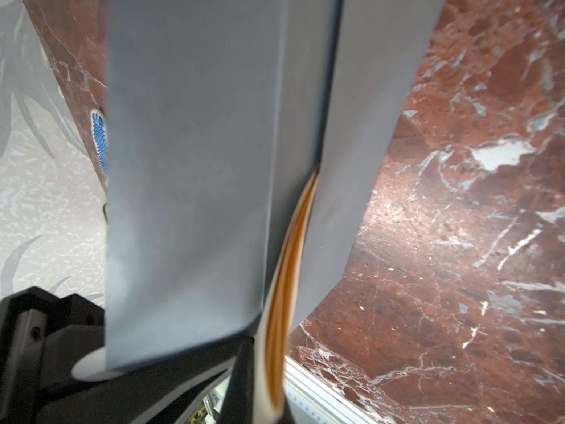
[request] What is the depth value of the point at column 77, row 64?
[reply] 30.1 cm
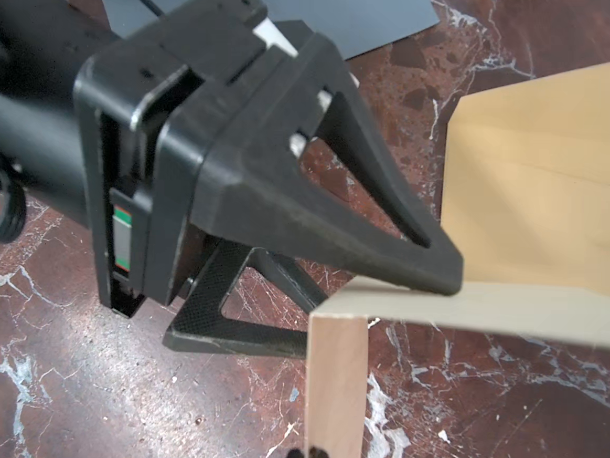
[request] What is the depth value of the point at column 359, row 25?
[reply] 26.5 cm
